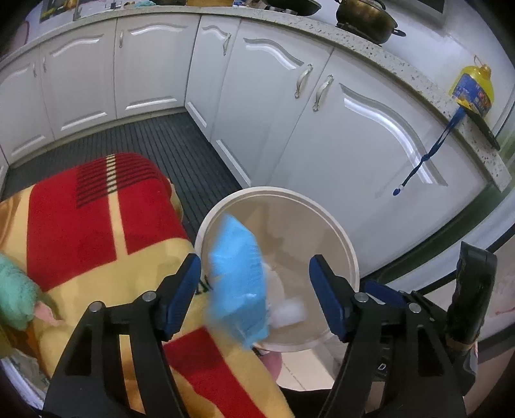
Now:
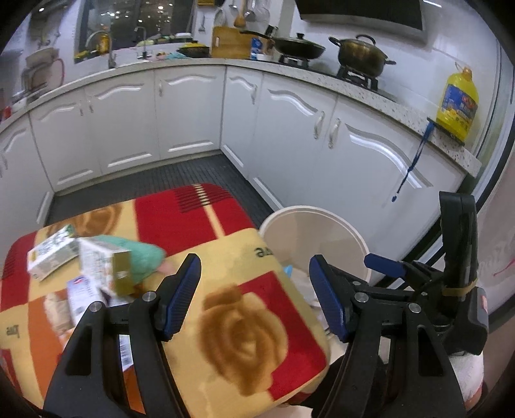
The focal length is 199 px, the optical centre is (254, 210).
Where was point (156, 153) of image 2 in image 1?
[112, 112]
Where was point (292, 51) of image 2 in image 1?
[281, 5]
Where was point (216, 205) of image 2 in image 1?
[125, 194]
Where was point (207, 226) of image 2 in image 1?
[107, 233]
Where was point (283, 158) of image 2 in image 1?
[252, 119]
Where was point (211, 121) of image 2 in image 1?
[176, 75]
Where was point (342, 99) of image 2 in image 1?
[339, 53]
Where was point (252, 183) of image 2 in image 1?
[215, 146]
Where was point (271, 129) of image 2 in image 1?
[241, 84]
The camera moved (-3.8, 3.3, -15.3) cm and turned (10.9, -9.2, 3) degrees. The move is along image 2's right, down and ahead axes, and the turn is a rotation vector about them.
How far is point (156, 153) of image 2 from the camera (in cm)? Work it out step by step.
In image 1: (112, 112)
Lens distortion: too large to triangulate
Depth ≈ 123.7 cm
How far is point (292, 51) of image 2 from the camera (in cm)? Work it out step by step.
In image 1: (281, 5)
Lens distortion: too large to triangulate
Depth ≈ 84.2 cm
